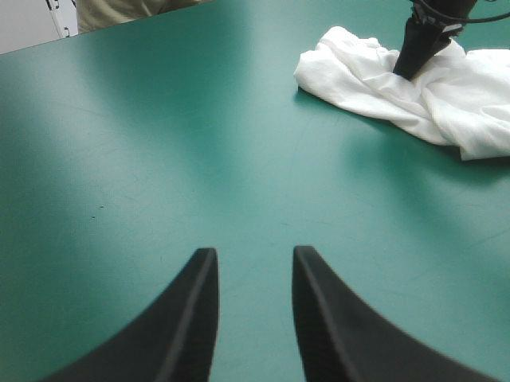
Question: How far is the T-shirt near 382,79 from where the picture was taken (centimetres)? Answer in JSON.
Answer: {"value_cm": 47.6}

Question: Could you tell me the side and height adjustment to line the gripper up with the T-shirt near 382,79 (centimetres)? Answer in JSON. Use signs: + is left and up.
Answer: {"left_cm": -15.9, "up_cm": 0.6}

